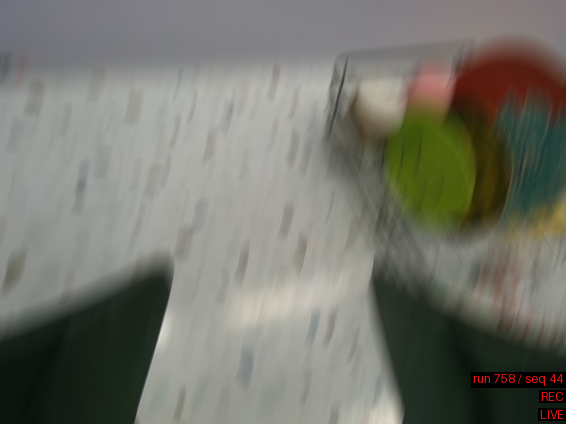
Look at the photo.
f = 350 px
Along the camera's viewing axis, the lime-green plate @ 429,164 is 431 millimetres out.
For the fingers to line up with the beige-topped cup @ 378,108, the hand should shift 117 millimetres to the right.
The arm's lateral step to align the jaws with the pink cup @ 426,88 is 180 millimetres to the right.
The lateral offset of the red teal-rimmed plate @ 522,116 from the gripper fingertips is 288 millimetres to the right.
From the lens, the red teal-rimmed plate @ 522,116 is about 405 millimetres away.
